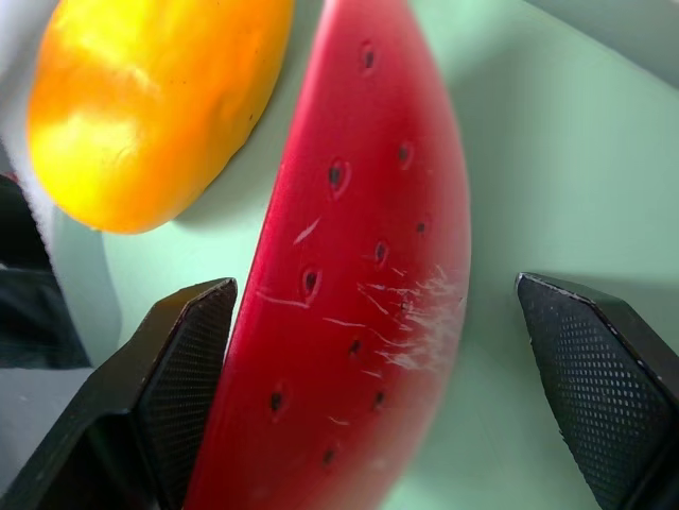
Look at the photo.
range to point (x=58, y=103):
0.110 m
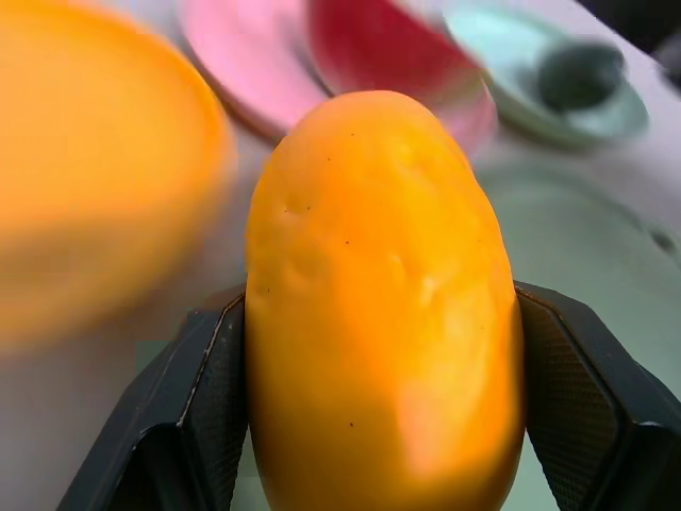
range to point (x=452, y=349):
0.066 m
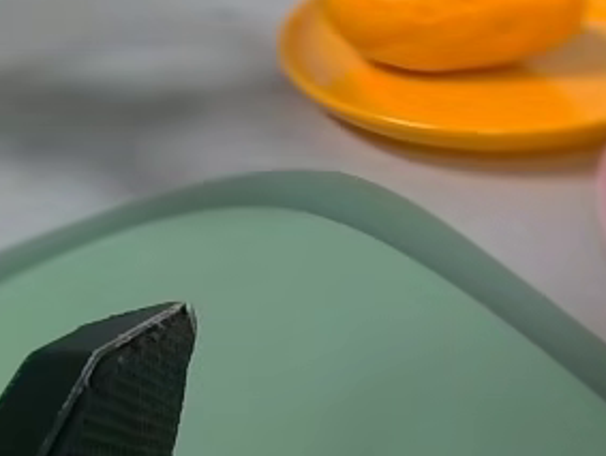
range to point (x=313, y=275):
0.265 m
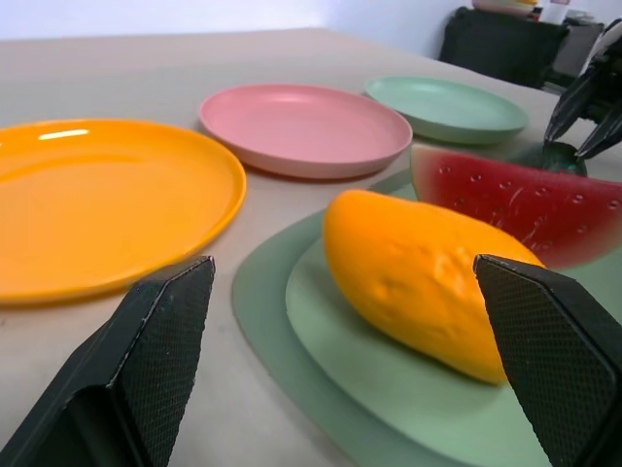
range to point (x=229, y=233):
0.225 m
